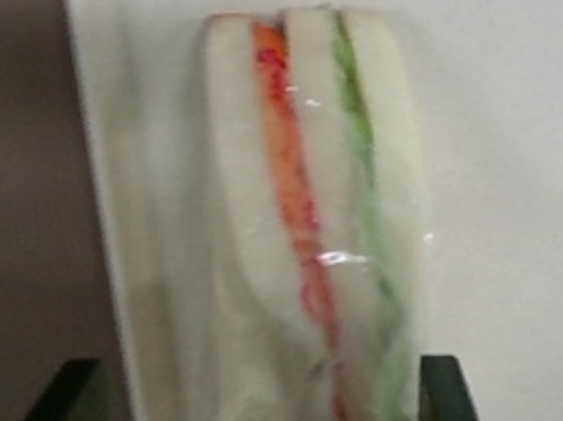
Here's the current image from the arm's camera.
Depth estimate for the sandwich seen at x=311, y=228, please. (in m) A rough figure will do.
Close to 0.19 m.
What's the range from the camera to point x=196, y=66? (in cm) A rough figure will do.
About 23 cm.
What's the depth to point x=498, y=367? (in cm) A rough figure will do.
It's roughly 27 cm from the lens.
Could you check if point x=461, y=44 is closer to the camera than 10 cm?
No
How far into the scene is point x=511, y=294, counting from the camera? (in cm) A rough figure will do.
Depth: 26 cm.
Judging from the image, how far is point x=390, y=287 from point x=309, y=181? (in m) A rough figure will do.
It's about 0.03 m.
